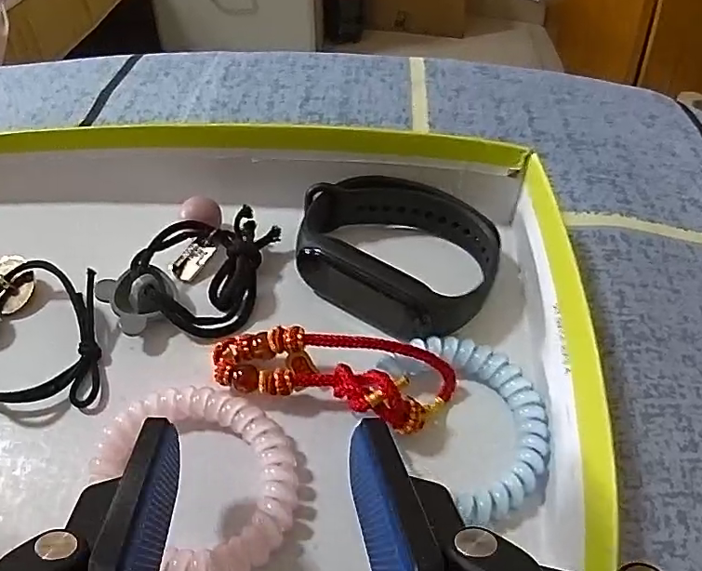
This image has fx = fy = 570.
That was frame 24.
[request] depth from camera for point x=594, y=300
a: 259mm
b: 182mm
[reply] b: 182mm
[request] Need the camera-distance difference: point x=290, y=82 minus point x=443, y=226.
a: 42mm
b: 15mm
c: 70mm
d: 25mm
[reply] c: 70mm
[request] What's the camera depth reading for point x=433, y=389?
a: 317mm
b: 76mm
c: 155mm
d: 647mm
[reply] c: 155mm
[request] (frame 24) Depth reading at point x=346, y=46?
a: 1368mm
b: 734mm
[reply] a: 1368mm
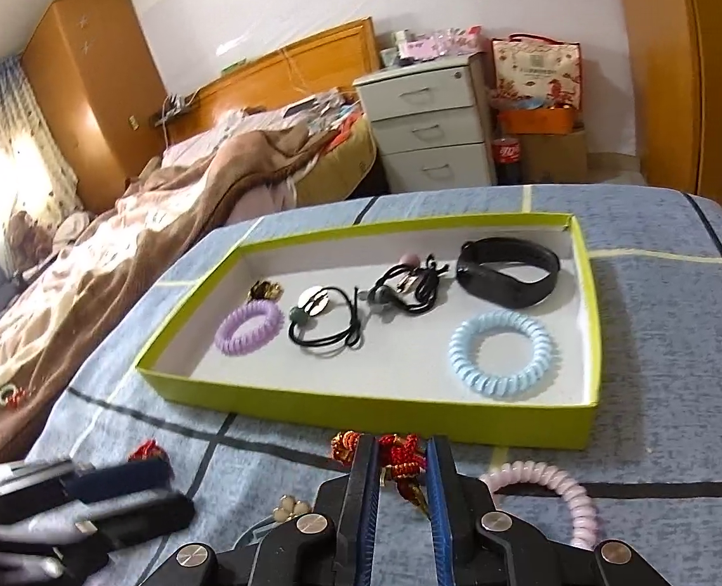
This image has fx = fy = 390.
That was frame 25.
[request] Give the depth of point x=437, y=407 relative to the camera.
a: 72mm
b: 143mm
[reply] b: 143mm
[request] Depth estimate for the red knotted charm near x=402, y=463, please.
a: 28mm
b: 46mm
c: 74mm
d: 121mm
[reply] d: 121mm
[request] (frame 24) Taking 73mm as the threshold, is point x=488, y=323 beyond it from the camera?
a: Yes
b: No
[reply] a: Yes
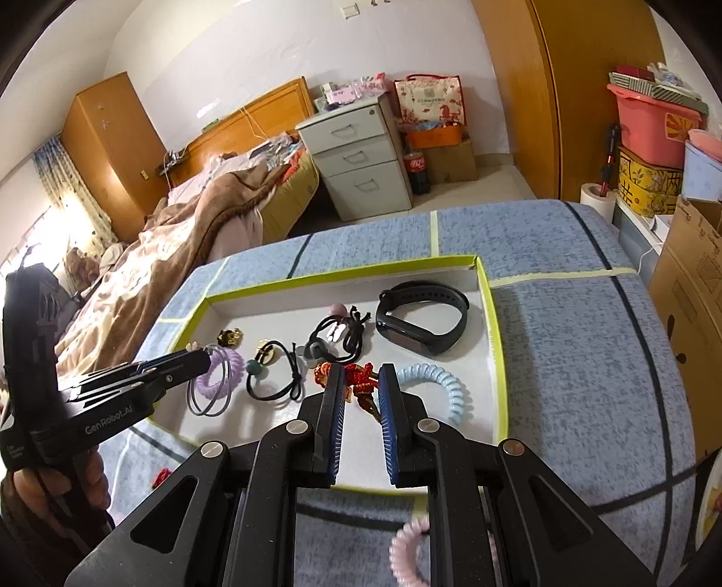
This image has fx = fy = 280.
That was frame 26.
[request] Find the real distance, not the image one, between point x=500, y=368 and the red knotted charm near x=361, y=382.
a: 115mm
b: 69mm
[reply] b: 69mm
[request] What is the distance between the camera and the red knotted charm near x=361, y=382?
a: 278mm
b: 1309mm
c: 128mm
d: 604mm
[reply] c: 128mm
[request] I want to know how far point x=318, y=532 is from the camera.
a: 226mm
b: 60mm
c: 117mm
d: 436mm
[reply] c: 117mm
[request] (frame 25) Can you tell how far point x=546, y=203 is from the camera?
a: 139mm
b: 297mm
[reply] b: 297mm
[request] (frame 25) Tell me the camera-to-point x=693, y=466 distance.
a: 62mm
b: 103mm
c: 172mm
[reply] b: 103mm
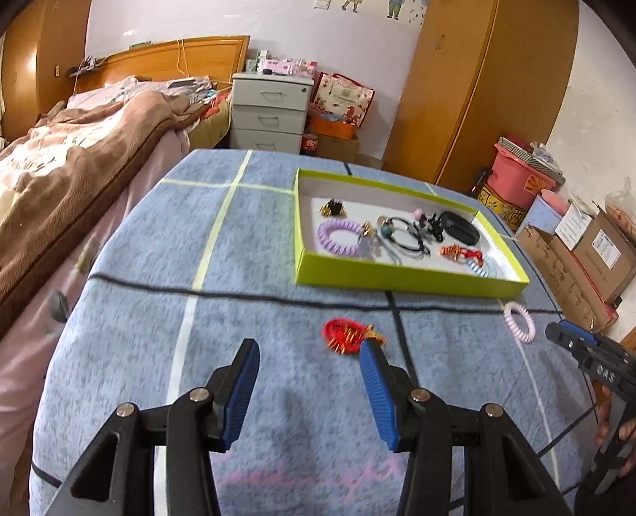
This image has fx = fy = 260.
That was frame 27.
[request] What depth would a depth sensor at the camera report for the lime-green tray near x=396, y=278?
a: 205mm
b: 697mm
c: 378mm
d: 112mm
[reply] a: 205mm
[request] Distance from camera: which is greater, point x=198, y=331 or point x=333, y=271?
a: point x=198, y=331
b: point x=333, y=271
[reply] b: point x=333, y=271
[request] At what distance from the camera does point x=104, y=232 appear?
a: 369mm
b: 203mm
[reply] a: 369mm
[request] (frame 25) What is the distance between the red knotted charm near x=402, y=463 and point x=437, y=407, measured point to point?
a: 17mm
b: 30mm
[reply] b: 30mm
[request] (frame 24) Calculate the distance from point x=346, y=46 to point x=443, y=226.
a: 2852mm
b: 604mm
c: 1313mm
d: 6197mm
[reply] c: 1313mm
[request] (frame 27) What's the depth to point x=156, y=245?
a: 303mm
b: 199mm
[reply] b: 199mm
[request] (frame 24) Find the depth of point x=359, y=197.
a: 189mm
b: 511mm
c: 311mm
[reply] a: 189mm
